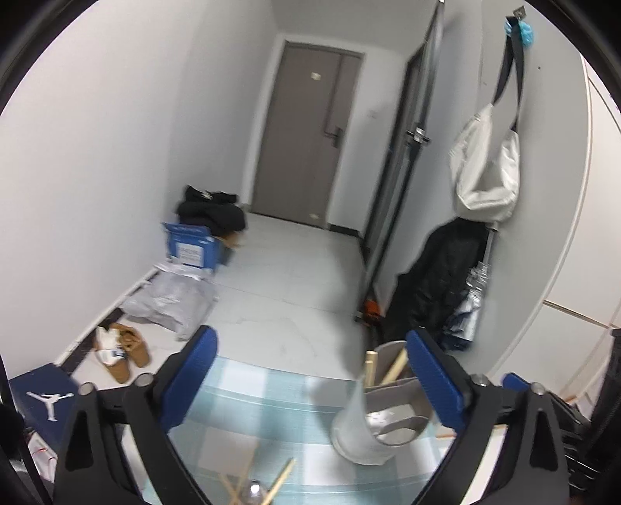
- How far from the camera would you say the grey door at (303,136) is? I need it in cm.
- 218.9 centimetres
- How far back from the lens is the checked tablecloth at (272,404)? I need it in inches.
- 13.2 inches
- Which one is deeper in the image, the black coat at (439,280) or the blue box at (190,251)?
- the blue box
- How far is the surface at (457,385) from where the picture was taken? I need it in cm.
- 6.4 centimetres
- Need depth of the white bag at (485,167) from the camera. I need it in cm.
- 44.9 centimetres
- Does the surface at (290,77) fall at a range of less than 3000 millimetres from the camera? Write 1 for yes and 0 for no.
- 1
